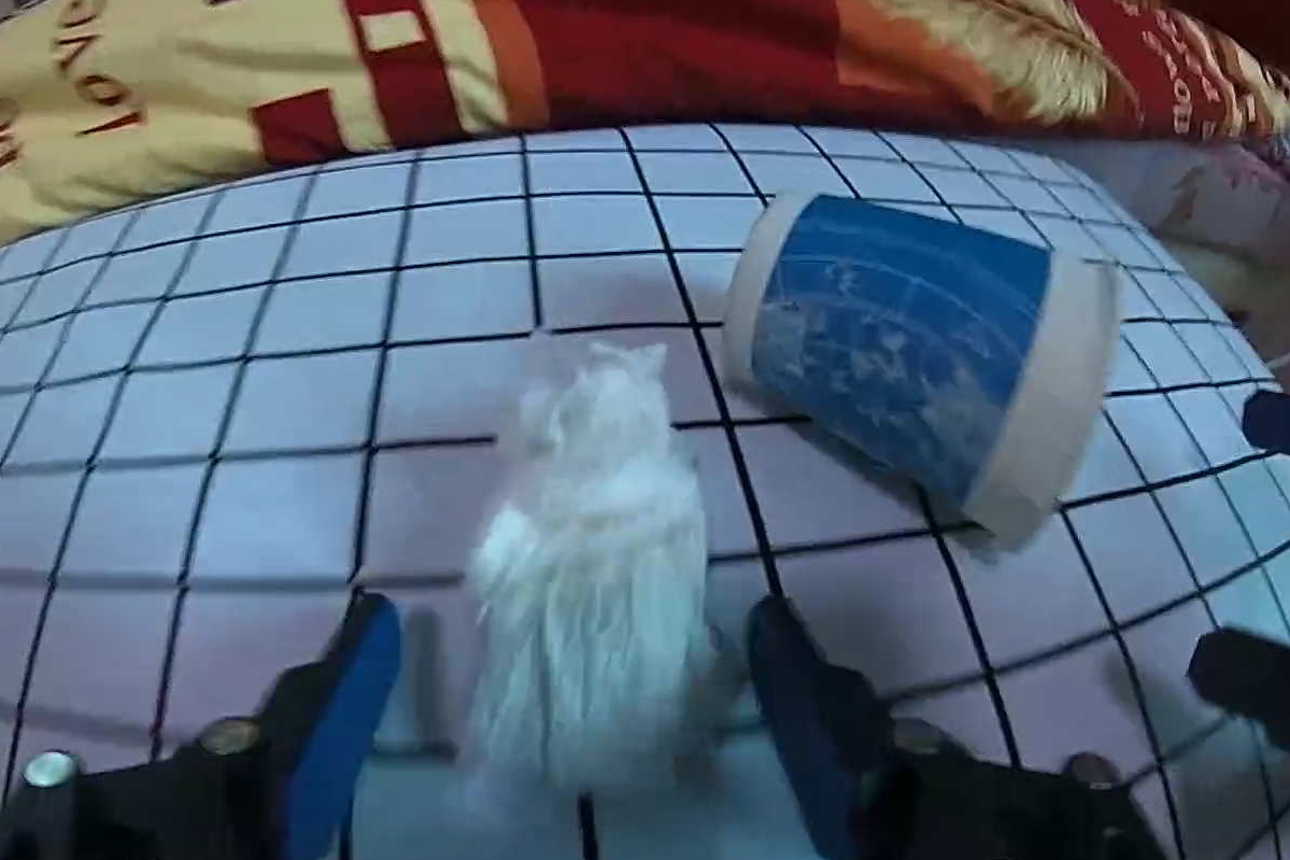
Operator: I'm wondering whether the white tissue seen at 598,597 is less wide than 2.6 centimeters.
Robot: nope
